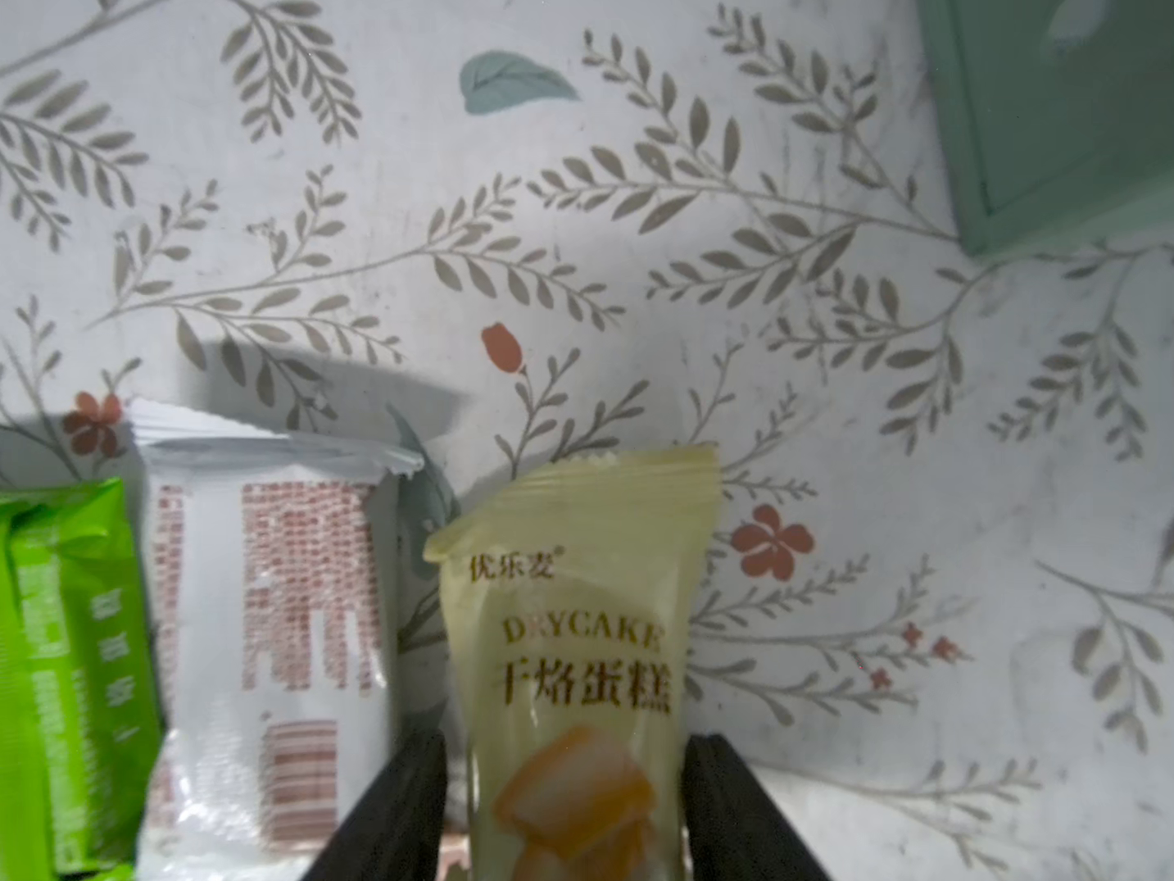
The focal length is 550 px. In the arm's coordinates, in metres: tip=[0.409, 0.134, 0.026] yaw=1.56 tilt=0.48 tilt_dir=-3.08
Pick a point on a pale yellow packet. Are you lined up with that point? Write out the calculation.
Pale yellow packet: at (574, 614)
Where the gripper would land: (574, 763)
Gap right in the picture ~ 0.000 m
Gap up in the picture ~ 0.025 m
Picture right, in the arm's axes = (cos(yaw), sin(yaw)) = (cos(1.56), sin(1.56)) = (0.011, 1.000)
Picture up, in the arm's axes = (-sin(yaw), cos(yaw)) = (-1.000, 0.011)
Move = gap right * picture right + gap up * picture up = 0.000 * (0.011, 1.000) + 0.025 * (-1.000, 0.011) = (-0.025, 0.000) m
Goal = tip + move = (0.409, 0.134) + (-0.025, 0.000) = (0.384, 0.134) m
Distance to move = sqrt((-0.025)**2 + 0.000**2) = 0.025 m
Lined up (within 0.02 m)? 0.025 >= 0.02, so no
